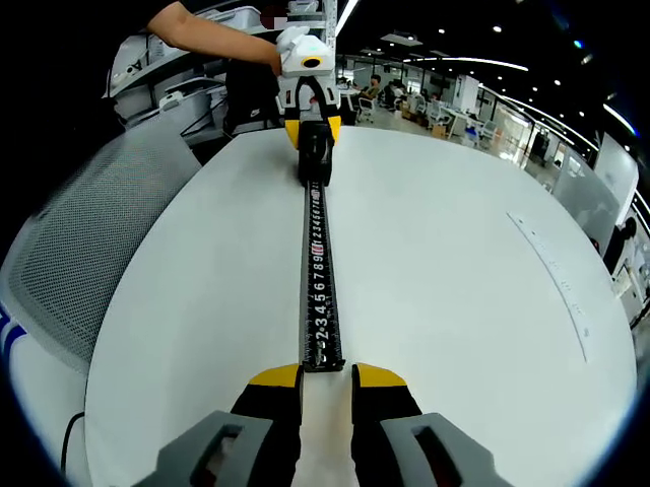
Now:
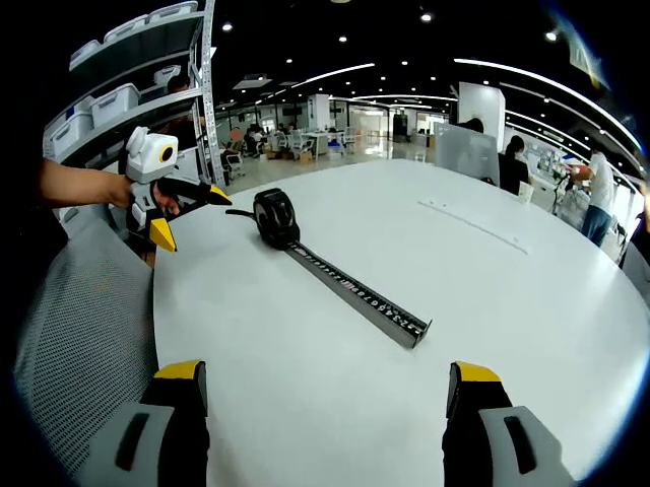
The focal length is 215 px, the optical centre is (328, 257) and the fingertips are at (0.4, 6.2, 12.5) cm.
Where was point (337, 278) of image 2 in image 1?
[315, 236]
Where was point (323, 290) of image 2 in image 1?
[293, 241]
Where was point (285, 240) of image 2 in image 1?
[309, 177]
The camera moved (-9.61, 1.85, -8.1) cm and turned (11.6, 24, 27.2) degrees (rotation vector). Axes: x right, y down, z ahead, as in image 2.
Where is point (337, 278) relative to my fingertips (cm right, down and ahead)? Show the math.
Same point in image 1: (315, 236)
Lens distortion: small
Without the rotation = (315, 236) rotated by (-11.6, -24, -27.2) degrees = (221, 312)
Parallax in x = 221 - 337 = -116 px
Pixels from centre = 221 - 328 = -107 px
Depth = (focal length · move right - pixels from centre · move ahead) / parallax = (215 · (-9.61) - (-107) · (-8.1)) / (-116) = (-2066.15 - 866.7) / (-116) = -2932.85 / (-116) = 25.3 cm
Right of the camera = (x - centre x) · depth / focal length = (337 - 328) · 25.3 / 215 = 1.1 cm
Down from the camera = (y - centre y) · depth / focal length = (278 - 257) · 25.3 / 215 = 2.5 cm
From the fingertips = (right, down, depth) - fingertips = (1.1, 2.5, 25.3) - (0.4, 6.2, 12.5) = (0.7, -3.7, 12.8) cm
Is that point where the fingertips would close? no
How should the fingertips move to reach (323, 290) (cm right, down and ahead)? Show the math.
Same point in image 1: (293, 241)
Lens distortion: small
Without the rotation = (293, 241) rotated by (-11.6, -24, -27.2) degrees = (196, 330)
Parallax in x = 196 - 323 = -127 px
Pixels from centre = 196 - 328 = -132 px
Depth = (focal length · move right - pixels from centre · move ahead) / parallax = (215 · (-9.61) - (-132) · (-8.1)) / (-127) = (-2066.15 - 1069.2) / (-127) = -3135.35 / (-127) = 24.7 cm
Right of the camera = (x - centre x) · depth / focal length = (323 - 328) · 24.7 / 215 = -0.6 cm
Down from the camera = (y - centre y) · depth / focal length = (290 - 257) · 24.7 / 215 = 3.8 cm
From the fingertips = (right, down, depth) - fingertips = (-0.6, 3.8, 24.7) - (0.4, 6.2, 12.5) = (-1.0, -2.4, 12.2) cm
Is that point where the fingertips would close? no
